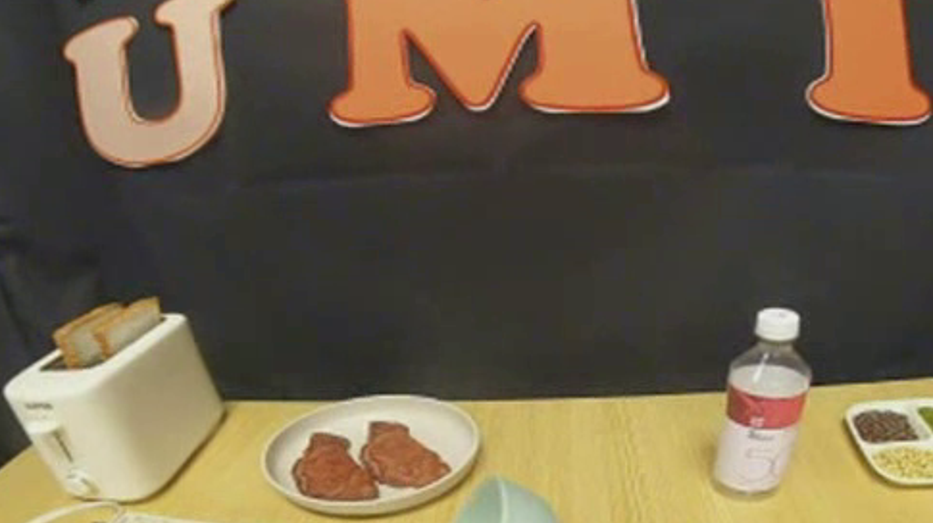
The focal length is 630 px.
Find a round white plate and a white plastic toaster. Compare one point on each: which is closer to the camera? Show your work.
Round white plate: pixel (441, 425), depth ≈ 60.7 cm
White plastic toaster: pixel (116, 420), depth ≈ 47.6 cm
Depths: 47.6 < 60.7
Closer to the camera: white plastic toaster
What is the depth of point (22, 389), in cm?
45.0
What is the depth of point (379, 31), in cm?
58.6
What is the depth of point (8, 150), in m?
0.699
